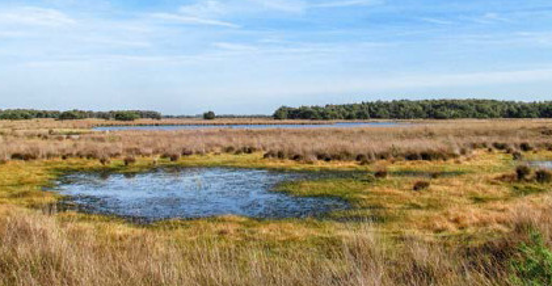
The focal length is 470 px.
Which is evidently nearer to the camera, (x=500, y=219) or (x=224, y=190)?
(x=500, y=219)

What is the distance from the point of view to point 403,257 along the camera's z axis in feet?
23.6

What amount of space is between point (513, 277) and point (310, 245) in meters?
5.78

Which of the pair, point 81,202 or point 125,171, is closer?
point 81,202

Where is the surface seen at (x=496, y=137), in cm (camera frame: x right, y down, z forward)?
(2518, -67, 5104)

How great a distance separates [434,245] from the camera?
8564mm

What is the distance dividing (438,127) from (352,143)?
37.2 metres

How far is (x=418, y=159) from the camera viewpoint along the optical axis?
104ft

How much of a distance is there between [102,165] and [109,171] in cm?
322

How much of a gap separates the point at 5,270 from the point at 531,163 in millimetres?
29417

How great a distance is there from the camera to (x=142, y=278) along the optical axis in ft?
18.7

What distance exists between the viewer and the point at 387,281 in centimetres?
532

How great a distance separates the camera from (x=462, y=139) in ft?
150

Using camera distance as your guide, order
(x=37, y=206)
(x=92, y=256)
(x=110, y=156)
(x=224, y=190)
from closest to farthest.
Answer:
(x=92, y=256) < (x=37, y=206) < (x=224, y=190) < (x=110, y=156)

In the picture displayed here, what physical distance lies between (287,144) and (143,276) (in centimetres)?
3471

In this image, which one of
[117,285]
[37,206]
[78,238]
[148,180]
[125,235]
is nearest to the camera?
[117,285]

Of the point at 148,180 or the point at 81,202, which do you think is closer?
the point at 81,202

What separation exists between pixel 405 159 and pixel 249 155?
12444 millimetres

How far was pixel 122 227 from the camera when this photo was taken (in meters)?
12.7

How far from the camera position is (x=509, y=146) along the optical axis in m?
38.2

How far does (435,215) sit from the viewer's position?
13228mm

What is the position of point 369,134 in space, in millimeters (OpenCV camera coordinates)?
(11672, -1046, 57152)

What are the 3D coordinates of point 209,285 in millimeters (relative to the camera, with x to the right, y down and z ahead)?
(-749, 1628, 5406)
